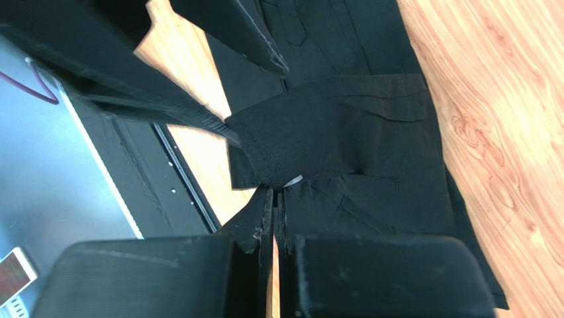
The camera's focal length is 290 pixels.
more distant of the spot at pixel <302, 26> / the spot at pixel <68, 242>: The spot at pixel <68, 242>.
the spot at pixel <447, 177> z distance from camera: 0.36 metres.
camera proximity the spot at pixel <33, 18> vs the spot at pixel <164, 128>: The spot at pixel <33, 18>.
